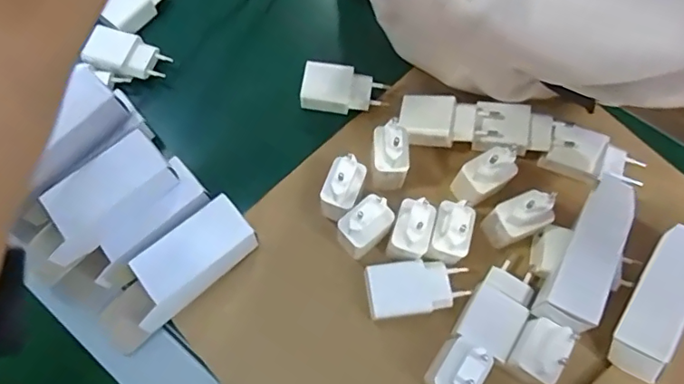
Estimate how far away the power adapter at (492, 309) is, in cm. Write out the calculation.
Edge pixels: (515, 277), (475, 345)
Actual size ≈ 6.0 cm
Size in the image = √((515 - 475)² + (345 - 277)²) = 79 px
Focal length ≈ 520 px
Distance from the camera = focal length · actual size / size in the image = 520 · 6.0 / 79 = 39.5 cm
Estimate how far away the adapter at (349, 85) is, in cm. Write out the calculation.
Edge pixels: (303, 75), (390, 87)
Actual size ≈ 8.1 cm
Size in the image = √((390 - 303)² + (87 - 75)²) = 88 px
Distance from the camera = focal length · actual size / size in the image = 520 · 8.1 / 88 = 47.9 cm
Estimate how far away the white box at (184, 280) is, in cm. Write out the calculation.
Edge pixels: (105, 331), (242, 215)
Actual size ≈ 13.9 cm
Size in the image = √((242 - 105)² + (331 - 215)²) = 180 px
Distance from the camera = focal length · actual size / size in the image = 520 · 13.9 / 180 = 40.2 cm
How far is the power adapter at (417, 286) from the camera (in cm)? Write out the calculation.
Edge pixels: (365, 284), (468, 270)
Actual size ≈ 7.9 cm
Size in the image = √((468 - 365)² + (284 - 270)²) = 104 px
Distance from the camera = focal length · actual size / size in the image = 520 · 7.9 / 104 = 39.5 cm
